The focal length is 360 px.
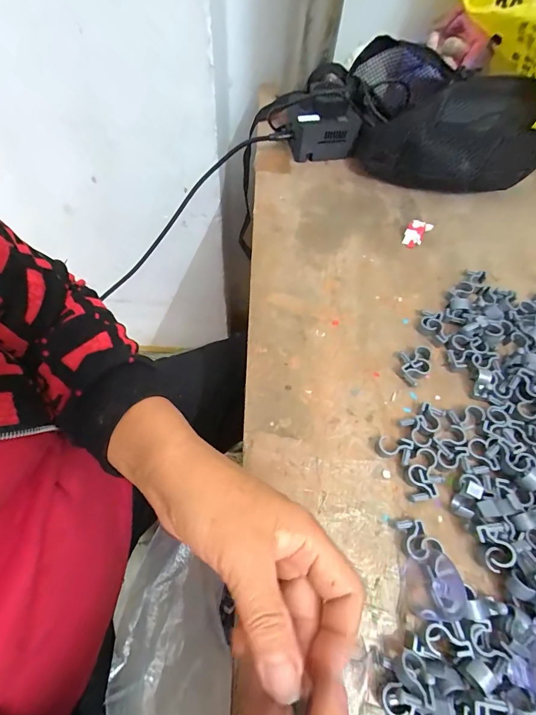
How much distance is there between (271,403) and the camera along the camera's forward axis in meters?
0.293

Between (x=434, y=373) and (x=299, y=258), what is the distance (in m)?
0.174

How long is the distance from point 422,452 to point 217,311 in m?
0.652

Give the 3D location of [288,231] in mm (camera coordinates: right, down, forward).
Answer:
(22, -141, 407)

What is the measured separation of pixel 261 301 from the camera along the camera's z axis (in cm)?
34.9

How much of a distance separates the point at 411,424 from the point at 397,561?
0.321 feet

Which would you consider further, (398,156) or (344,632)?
(398,156)

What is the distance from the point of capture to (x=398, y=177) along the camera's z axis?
45.6cm

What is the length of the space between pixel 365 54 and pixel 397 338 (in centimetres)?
39.3

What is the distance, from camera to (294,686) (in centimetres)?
14.5

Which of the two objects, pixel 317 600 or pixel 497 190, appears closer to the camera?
pixel 317 600

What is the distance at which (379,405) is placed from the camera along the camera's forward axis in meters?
0.303

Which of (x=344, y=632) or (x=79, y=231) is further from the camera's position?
(x=79, y=231)

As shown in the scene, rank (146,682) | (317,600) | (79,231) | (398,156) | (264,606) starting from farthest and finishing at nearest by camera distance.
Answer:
(79,231) → (398,156) → (146,682) → (317,600) → (264,606)

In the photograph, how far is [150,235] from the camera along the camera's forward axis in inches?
25.62

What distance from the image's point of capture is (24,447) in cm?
21.5

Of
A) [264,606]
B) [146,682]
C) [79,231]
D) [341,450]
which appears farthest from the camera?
[79,231]

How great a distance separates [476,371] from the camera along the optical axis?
31.6cm

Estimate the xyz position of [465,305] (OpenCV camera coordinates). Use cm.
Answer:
(18.1, -4.7, 34.6)

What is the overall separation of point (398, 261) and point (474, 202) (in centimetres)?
14.8

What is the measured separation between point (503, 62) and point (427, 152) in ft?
0.808

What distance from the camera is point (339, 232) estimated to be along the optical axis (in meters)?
0.406

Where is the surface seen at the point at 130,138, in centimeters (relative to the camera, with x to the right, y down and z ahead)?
(-19.9, -31.5, 50.9)
